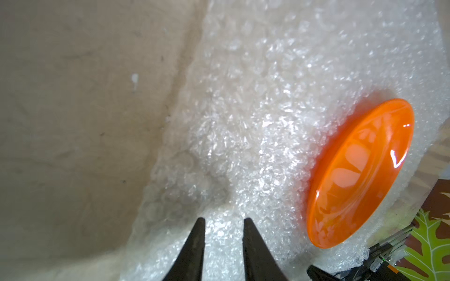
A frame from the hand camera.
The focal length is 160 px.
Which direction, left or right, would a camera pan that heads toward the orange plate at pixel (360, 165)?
right
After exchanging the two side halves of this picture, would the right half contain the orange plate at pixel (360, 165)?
no
